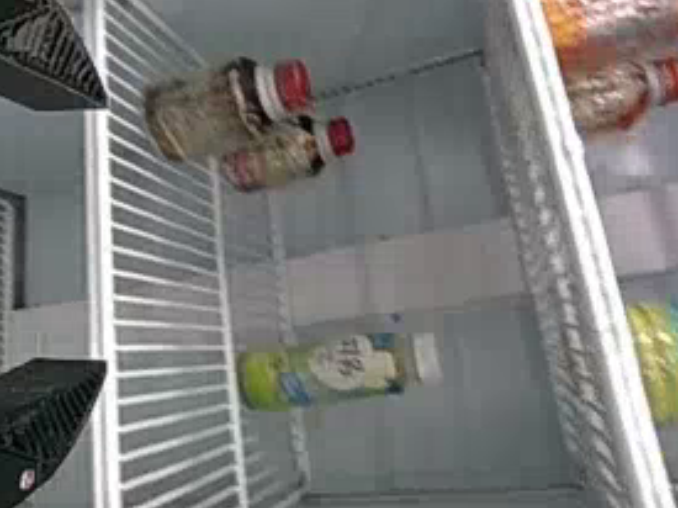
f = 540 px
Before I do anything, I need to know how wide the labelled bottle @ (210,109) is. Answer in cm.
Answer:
6.1cm
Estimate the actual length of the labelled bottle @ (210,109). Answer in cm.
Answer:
12.7cm
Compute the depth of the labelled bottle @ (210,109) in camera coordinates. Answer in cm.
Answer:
40.3cm
